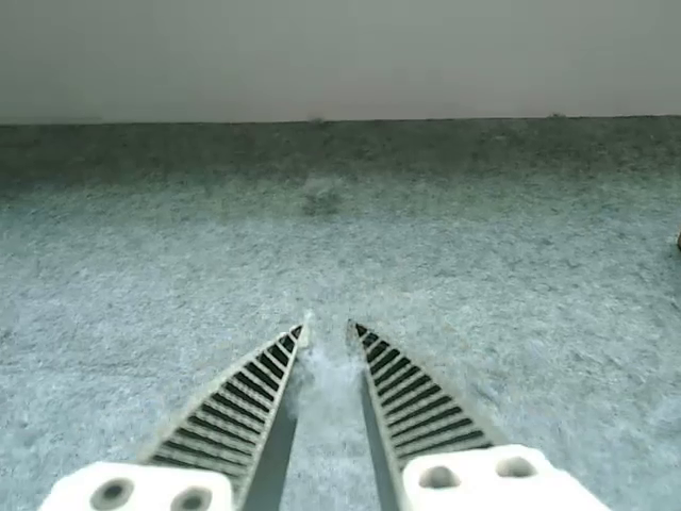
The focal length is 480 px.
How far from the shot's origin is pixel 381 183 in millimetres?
420

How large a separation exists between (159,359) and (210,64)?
0.298 meters

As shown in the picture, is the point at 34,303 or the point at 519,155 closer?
the point at 34,303

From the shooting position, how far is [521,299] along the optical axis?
1.059 ft

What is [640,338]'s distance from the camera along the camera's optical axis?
298 millimetres

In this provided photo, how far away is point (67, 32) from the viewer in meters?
0.446

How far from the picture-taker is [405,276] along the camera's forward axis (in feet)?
1.118

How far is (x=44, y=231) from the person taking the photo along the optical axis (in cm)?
38.8

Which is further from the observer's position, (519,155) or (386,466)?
(519,155)

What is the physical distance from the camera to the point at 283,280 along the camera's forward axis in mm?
341

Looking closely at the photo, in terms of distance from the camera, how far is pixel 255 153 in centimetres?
46.1

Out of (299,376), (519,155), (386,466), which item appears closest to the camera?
(386,466)

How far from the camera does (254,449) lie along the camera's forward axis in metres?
0.088

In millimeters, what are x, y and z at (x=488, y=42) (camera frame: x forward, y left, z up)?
(443, -136, 195)

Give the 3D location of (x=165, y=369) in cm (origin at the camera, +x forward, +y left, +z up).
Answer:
(29.1, 10.6, -7.0)

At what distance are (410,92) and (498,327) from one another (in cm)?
27.1

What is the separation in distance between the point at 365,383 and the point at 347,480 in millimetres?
157

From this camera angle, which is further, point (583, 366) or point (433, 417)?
point (583, 366)

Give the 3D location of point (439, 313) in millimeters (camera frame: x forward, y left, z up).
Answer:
(316, -65, -39)

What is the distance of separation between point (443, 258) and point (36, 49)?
0.428 meters

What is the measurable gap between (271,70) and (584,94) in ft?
1.008

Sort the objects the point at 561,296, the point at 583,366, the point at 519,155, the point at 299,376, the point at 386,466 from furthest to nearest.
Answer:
the point at 519,155 → the point at 561,296 → the point at 583,366 → the point at 299,376 → the point at 386,466

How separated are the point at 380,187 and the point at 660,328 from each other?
0.227 m
